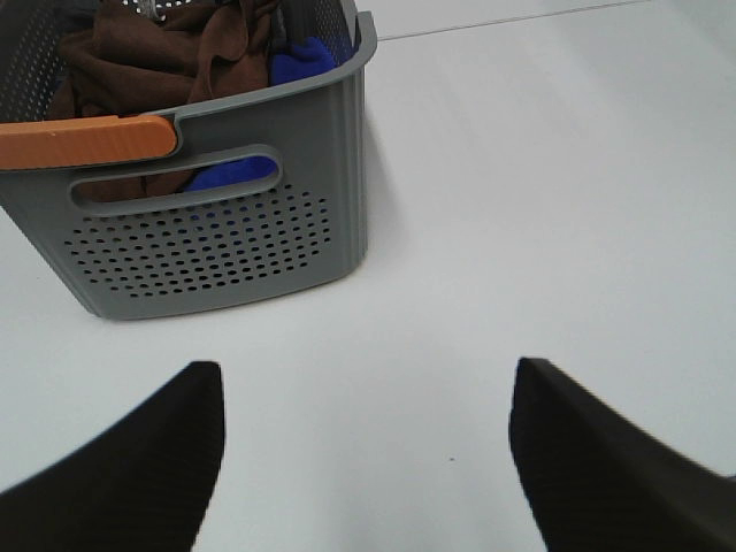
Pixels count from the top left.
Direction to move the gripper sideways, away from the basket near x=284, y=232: right.
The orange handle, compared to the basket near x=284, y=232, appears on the left side in the image.
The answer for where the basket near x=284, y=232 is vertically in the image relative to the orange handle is down.
